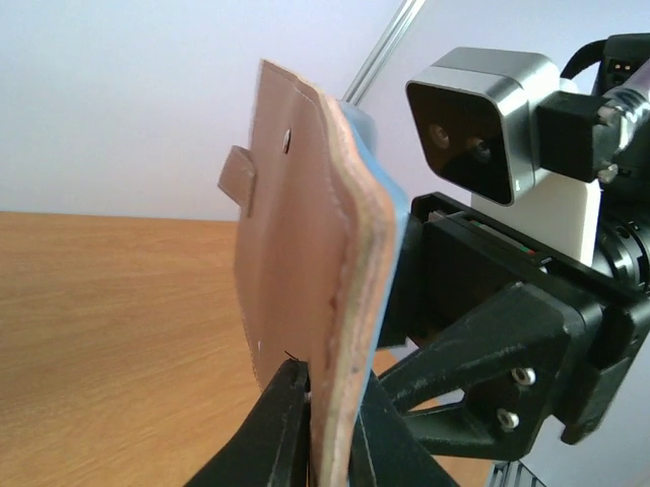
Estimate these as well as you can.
Q: How far back is the spot at (404,307) relative to the spot at (610,375), as seen by the camera (centimeters)?
A: 5.2
Q: hey which is further back, the spot at (50,152) or the spot at (146,367)
A: spot at (50,152)
Q: Say whether the spot at (560,208) is located less than 10 centimetres from the camera that shot this.
A: Nope
Q: Note to self: check how much farther the spot at (347,27) is from the camera than the spot at (594,218). (Unit: centimeters)
A: 63.8
Q: Find the distance between the spot at (347,27) and the spot at (560,208). (Unit: centimeters)
A: 75.7
